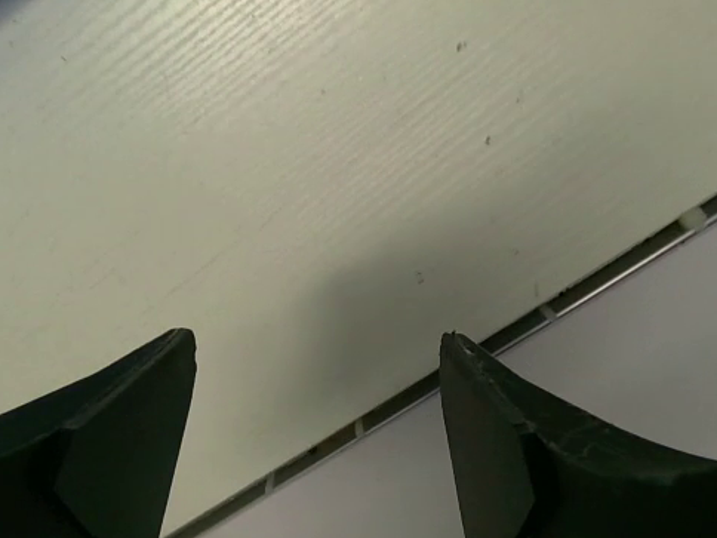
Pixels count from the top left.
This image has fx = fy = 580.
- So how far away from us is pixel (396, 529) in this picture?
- Approx. 27 centimeters
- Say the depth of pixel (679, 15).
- Approx. 21 centimeters
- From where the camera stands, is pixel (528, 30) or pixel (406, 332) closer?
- Pixel (528, 30)
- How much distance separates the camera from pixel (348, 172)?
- Approx. 22 centimeters
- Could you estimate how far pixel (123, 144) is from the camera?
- Approx. 22 centimeters
